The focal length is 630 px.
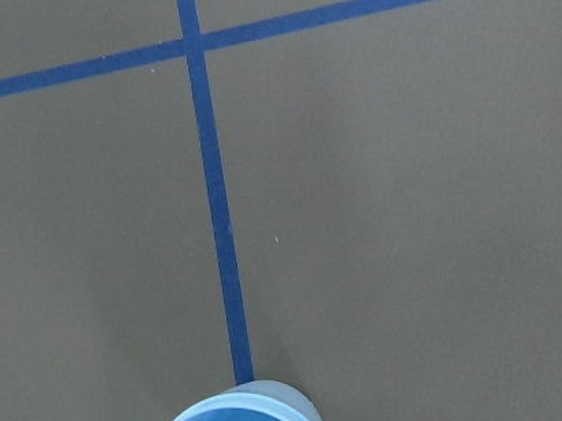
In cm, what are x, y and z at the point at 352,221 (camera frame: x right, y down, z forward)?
(3.6, 0.5, 32.6)

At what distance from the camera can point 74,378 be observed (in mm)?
335

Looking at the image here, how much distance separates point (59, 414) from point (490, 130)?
0.268 metres

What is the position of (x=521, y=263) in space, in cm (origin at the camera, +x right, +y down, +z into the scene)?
(11.7, 2.6, 31.8)

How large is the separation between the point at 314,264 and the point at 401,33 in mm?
129

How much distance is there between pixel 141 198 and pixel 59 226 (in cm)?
4.9

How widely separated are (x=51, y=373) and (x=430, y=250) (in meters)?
0.209

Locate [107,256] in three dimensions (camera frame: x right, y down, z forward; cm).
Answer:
(-9.4, 2.5, 33.7)

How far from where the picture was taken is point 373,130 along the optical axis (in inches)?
12.90

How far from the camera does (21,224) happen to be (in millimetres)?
342

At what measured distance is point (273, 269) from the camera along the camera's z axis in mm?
329

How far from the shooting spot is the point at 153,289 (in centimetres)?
33.3

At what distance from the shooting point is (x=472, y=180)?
0.322 meters

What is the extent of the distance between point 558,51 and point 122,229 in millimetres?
243

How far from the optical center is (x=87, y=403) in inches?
13.12

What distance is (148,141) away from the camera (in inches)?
13.31

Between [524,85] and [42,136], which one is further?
[42,136]

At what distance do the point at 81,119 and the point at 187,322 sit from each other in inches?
4.97

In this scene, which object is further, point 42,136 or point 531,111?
point 42,136

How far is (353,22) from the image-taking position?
332 mm
